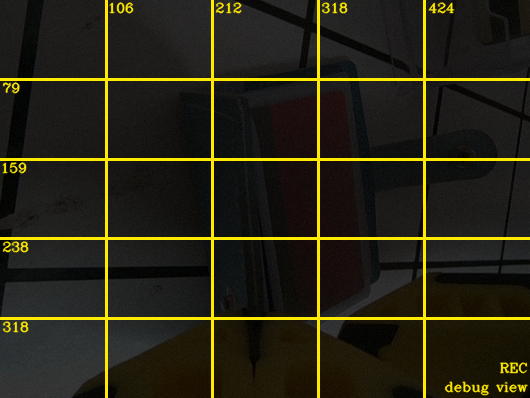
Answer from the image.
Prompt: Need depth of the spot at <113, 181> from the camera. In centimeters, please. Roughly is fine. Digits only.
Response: 14

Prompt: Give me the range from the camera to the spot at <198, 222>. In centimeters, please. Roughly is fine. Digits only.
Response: 16

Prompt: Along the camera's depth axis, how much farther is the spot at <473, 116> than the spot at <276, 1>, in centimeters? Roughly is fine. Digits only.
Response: 10

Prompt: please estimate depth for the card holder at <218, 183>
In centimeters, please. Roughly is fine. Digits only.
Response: 13

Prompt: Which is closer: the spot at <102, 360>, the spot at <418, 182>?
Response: spot at <102, 360>

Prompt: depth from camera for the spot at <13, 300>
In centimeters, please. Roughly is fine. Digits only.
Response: 12

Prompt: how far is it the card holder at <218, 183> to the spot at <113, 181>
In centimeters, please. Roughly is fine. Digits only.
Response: 4

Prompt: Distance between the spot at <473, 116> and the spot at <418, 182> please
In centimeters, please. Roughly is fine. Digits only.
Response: 9

